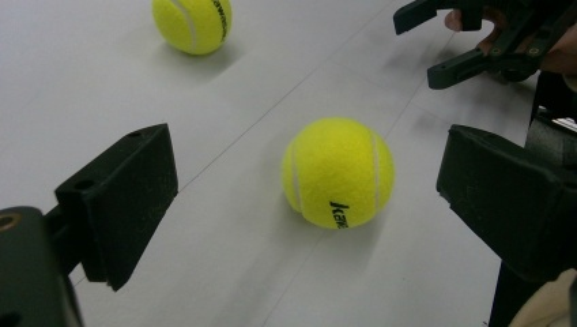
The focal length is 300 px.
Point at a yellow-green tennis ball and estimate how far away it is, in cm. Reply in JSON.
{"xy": [193, 21], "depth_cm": 23.3}
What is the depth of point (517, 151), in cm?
7.4
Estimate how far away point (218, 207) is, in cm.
19.3
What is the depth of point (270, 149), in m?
0.23
